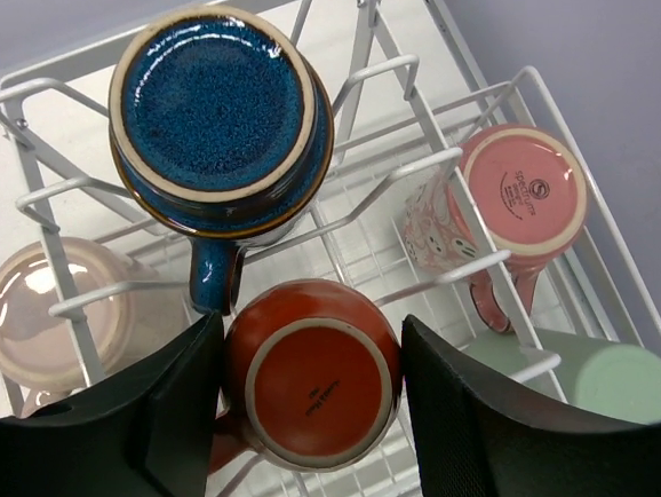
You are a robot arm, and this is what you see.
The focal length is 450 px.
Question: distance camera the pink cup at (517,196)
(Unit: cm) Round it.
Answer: 26

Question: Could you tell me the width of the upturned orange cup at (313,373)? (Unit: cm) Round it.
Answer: 5

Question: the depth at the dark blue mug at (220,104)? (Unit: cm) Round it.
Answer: 11

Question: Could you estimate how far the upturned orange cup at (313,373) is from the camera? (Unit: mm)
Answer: 116

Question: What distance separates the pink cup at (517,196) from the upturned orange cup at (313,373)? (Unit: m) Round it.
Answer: 0.20

